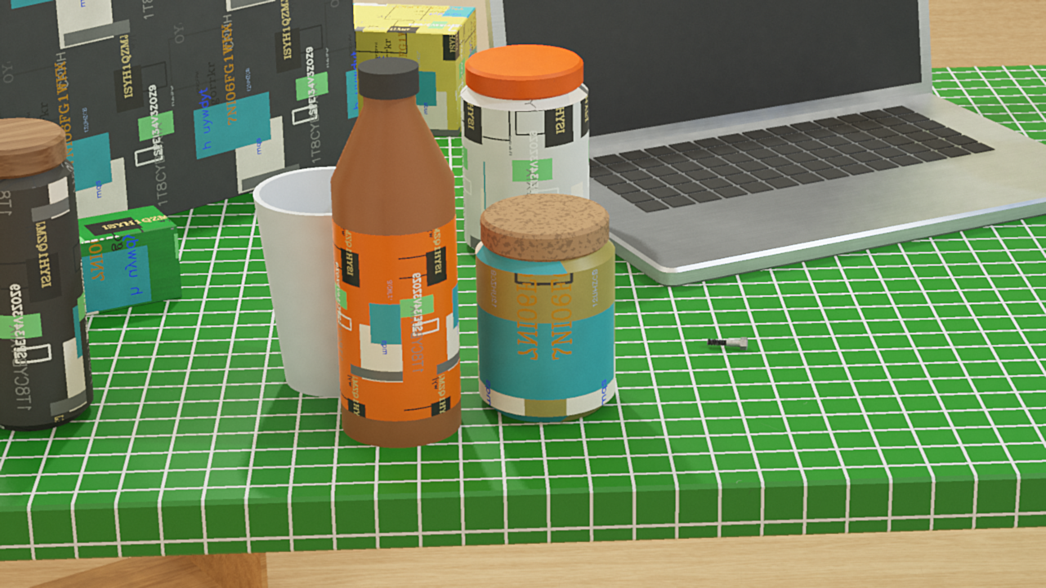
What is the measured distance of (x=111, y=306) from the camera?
142.7cm

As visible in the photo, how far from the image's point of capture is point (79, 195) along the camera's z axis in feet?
5.019

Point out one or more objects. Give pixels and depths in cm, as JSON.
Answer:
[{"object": "bottle", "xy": [395, 269], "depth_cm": 121.2}, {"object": "bolt", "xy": [730, 343], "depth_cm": 135.9}]

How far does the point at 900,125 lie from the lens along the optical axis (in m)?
1.689

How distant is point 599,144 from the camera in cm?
165.6

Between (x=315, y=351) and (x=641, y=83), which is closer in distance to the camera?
(x=315, y=351)

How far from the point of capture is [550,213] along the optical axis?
49.72 inches

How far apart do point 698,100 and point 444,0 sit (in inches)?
124.76

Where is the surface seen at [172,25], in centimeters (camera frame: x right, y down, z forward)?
(-22.0, -16.9, 154.2)

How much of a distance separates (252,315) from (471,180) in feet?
0.533

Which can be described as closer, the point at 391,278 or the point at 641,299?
the point at 391,278

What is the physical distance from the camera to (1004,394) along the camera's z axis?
4.255 ft

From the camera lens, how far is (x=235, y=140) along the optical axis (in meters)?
1.600

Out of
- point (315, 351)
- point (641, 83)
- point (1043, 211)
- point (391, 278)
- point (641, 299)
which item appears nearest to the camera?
point (391, 278)

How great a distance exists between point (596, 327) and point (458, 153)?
0.453 m

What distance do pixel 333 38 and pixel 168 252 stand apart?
0.850 ft

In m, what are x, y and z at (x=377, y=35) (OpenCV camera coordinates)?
(-0.101, -0.180, 1.706)

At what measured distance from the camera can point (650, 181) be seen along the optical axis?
1.587 meters
